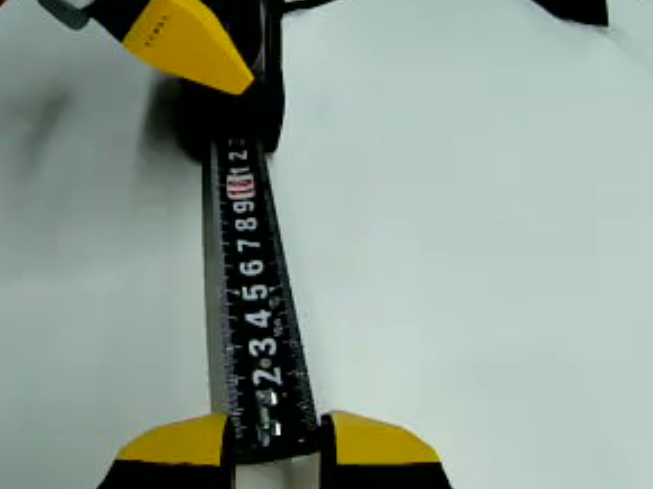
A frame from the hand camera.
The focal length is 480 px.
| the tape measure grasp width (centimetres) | 2 |
